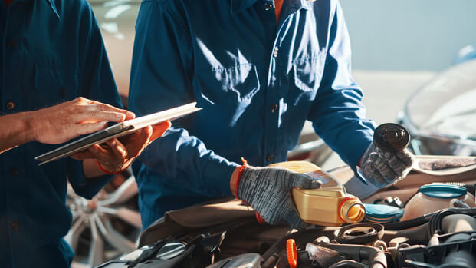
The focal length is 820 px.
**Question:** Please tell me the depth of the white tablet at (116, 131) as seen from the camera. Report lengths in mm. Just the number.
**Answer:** 1182

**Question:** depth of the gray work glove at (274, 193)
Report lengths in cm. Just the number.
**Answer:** 139

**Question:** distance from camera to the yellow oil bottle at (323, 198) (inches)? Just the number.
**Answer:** 53

